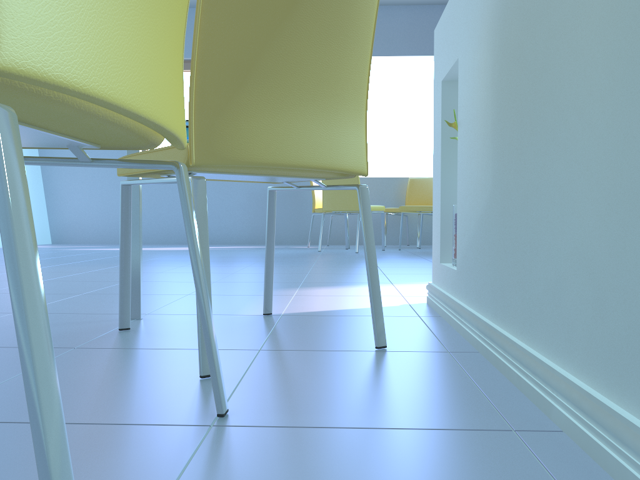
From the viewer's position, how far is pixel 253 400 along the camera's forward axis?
746 mm

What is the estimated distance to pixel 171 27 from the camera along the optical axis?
0.59m

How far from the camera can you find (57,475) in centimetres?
33

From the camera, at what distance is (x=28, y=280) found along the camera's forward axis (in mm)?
336

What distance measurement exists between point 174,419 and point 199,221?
32 cm

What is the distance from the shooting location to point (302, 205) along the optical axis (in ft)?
19.3

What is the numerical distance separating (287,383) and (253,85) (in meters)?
0.48

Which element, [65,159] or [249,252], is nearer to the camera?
[65,159]

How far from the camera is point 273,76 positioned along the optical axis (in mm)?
933

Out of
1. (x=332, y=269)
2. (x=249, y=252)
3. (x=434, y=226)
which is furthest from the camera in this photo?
(x=249, y=252)

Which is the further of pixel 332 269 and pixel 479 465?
pixel 332 269

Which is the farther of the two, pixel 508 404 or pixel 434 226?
pixel 434 226

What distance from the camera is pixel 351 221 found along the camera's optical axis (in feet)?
19.2

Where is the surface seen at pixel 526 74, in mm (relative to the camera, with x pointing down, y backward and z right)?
(-242, -808, 301)

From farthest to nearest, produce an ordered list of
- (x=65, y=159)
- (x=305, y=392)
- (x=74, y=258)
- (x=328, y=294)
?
(x=74, y=258)
(x=328, y=294)
(x=305, y=392)
(x=65, y=159)

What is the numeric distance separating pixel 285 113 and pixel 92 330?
2.18 ft

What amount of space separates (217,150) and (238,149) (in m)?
0.03

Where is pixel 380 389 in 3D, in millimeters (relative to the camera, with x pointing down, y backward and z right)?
(215, -797, 87)

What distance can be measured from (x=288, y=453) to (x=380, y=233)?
533 cm

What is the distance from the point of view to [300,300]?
1.71 m

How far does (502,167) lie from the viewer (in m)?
0.93

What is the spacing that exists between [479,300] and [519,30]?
1.64ft

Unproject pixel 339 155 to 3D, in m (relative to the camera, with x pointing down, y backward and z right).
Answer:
(-0.16, -1.02, 0.04)
